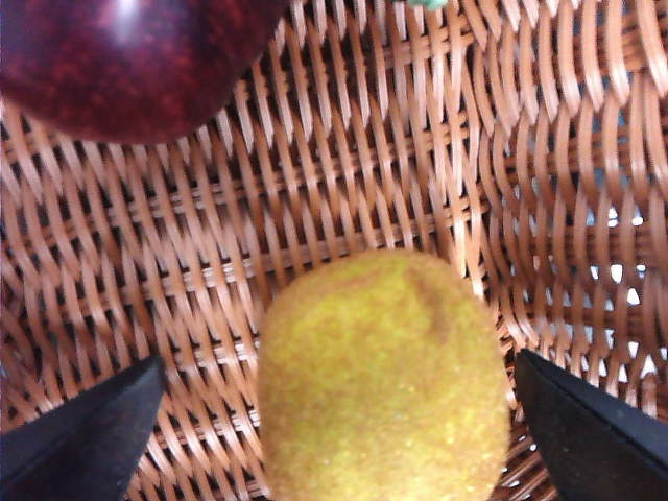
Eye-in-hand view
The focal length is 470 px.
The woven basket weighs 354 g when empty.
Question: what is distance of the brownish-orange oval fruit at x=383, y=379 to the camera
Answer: 9.2 cm.

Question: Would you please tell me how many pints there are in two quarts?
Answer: Four pints

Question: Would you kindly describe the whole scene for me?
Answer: The camera looks down into a woven wicker basket. A fuzzy-looking, yellowish-brown rounded object sits near the bottom of the view between two dark gripper fingers, and a shiny dark red fruit-like object is at the upper left. A small bit of something green shows at the top edge.

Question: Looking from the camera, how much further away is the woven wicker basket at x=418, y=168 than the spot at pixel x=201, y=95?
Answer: 4.8 cm.

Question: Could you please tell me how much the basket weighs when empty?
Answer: 354 g

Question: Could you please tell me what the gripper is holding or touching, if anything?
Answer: The gripper doesn't appear to be holding anything, though its fingers are on either side of a yellowish-brown rounded object.

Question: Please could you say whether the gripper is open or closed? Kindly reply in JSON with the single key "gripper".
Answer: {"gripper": "open"}

